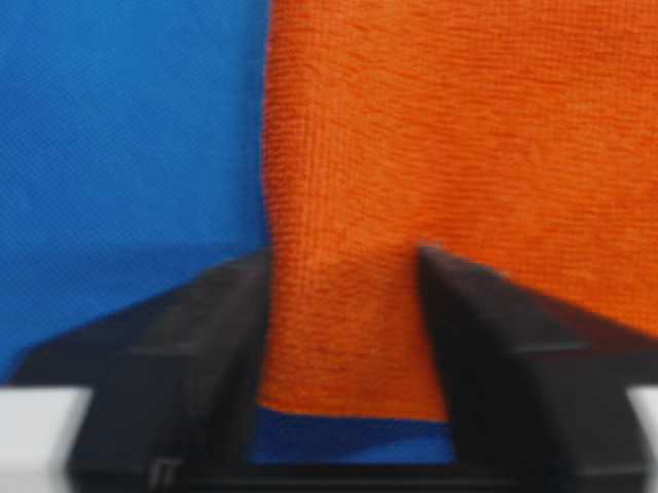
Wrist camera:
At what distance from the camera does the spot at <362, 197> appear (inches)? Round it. The spot at <362, 197> is at a depth of 6 inches.
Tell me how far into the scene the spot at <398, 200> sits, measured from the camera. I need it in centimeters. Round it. Along the camera's viewing axis, the spot at <398, 200> is 16 centimeters out.
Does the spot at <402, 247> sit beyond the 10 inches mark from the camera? No.
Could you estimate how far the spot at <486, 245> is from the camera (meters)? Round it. In this image, the depth of the spot at <486, 245> is roughly 0.16 meters.
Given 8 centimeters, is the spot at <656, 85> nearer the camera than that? No.
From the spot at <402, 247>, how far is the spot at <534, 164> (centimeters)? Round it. A straight line from the spot at <402, 247> to the spot at <534, 164> would be 4 centimeters long.
